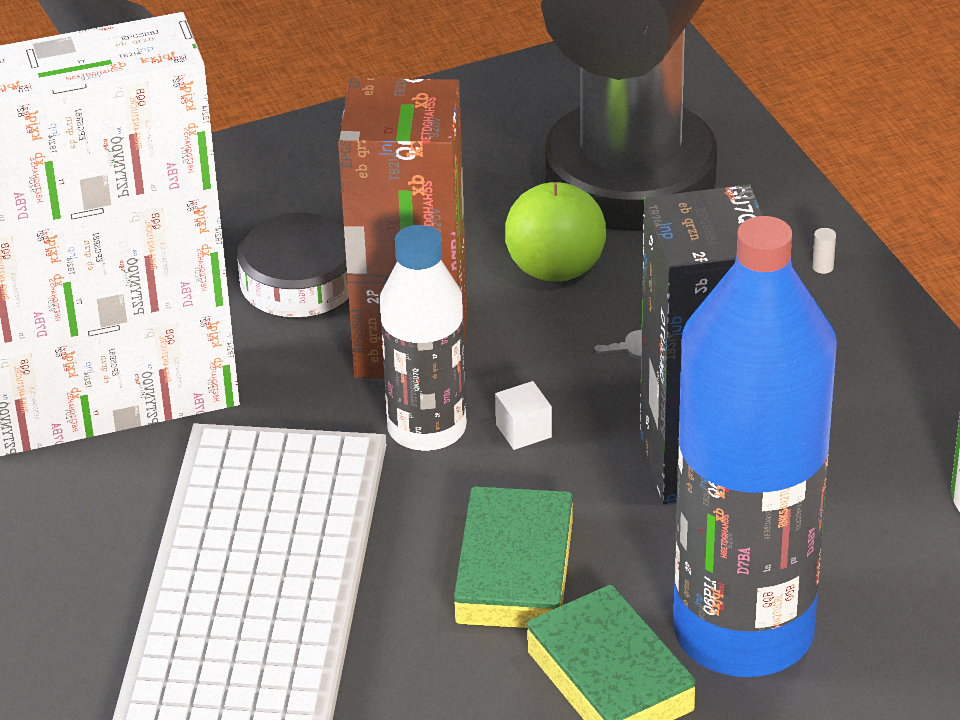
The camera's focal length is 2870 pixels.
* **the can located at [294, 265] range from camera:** 2.01 metres
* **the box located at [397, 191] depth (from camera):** 1.86 metres
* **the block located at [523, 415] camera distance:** 1.90 metres
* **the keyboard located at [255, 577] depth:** 1.81 metres
